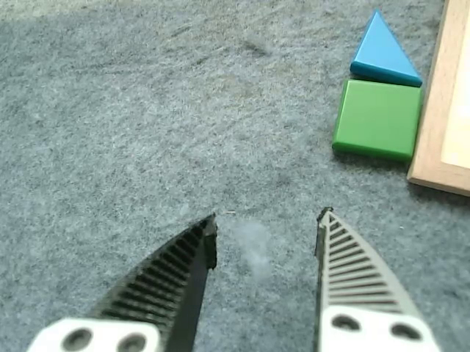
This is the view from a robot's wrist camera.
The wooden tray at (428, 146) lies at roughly 14.7 cm from the camera.
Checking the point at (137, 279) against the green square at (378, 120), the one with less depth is the point at (137, 279).
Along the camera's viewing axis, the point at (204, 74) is 19.2 cm out.
